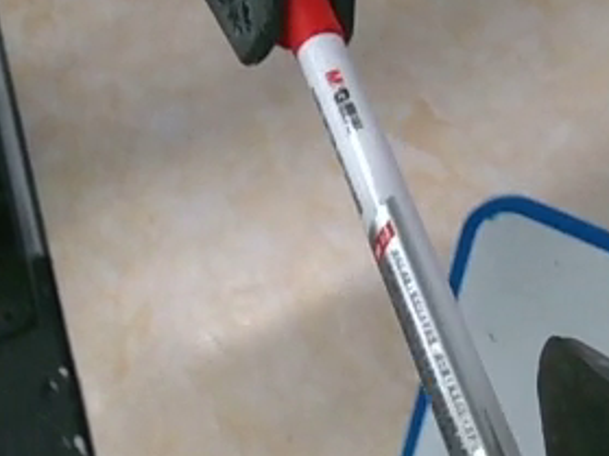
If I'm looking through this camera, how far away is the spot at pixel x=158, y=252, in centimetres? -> Seen from the camera, the spot at pixel x=158, y=252 lies at a depth of 57.5 cm.
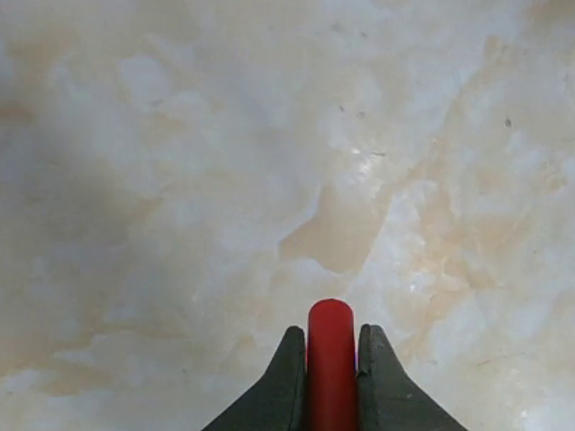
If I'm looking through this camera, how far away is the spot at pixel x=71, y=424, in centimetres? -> Seen from the camera, the spot at pixel x=71, y=424 lies at a depth of 23.5 cm.
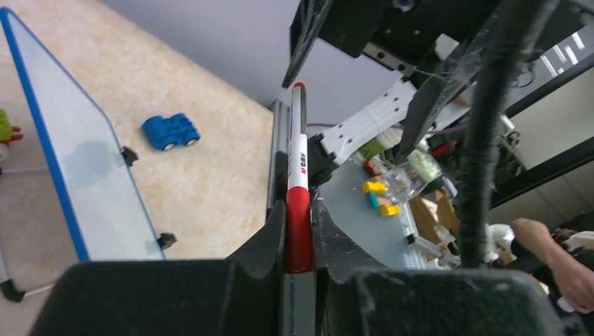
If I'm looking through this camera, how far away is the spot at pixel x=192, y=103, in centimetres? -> Seen from the camera, the spot at pixel x=192, y=103 lies at a depth of 64.7 cm.
